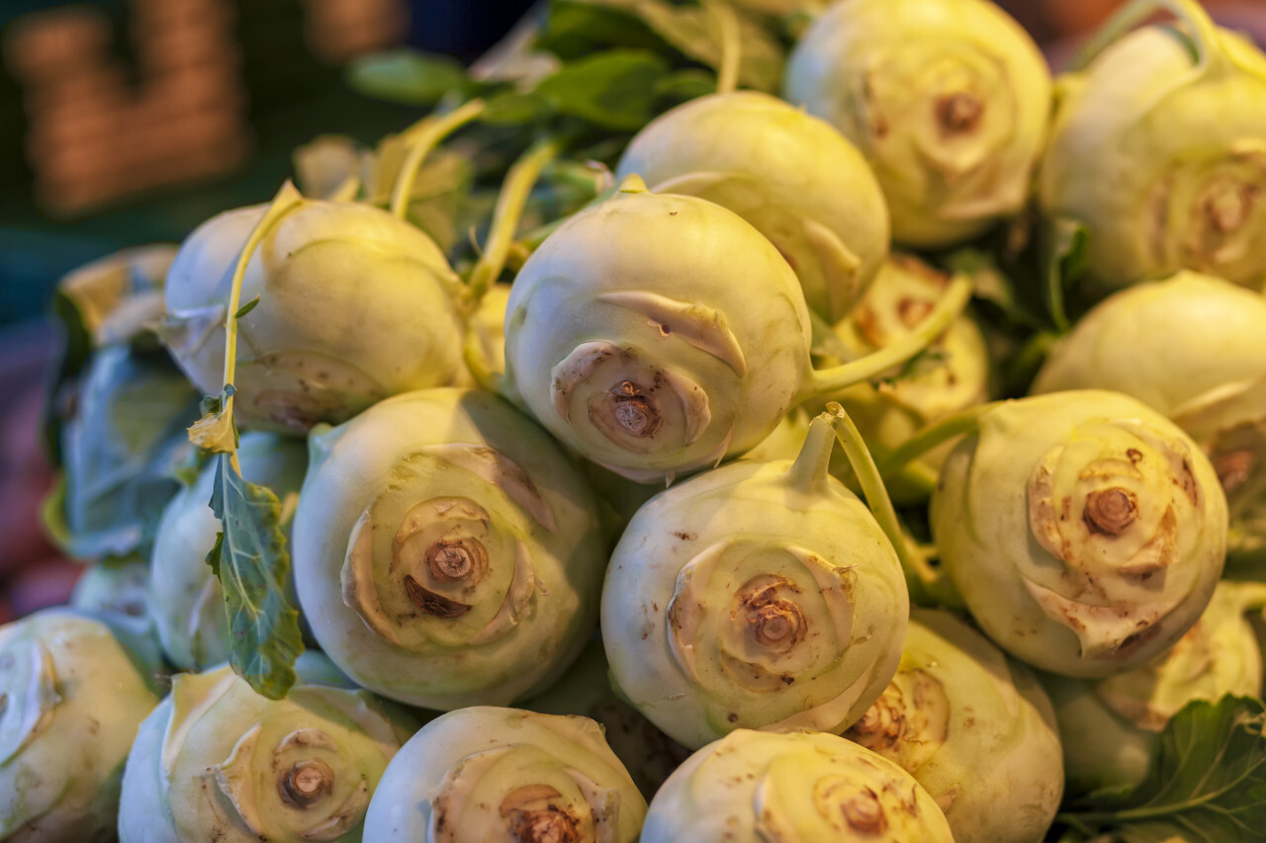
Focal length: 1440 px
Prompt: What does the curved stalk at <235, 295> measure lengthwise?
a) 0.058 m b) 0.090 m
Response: b)

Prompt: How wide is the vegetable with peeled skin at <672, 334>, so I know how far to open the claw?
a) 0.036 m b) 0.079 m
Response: b)

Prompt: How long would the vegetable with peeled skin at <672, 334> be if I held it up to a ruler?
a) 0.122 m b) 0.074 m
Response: a)

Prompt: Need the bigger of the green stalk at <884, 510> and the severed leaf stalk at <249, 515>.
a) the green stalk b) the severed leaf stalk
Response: b)

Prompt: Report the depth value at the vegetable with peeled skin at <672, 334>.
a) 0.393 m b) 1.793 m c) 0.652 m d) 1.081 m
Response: a)

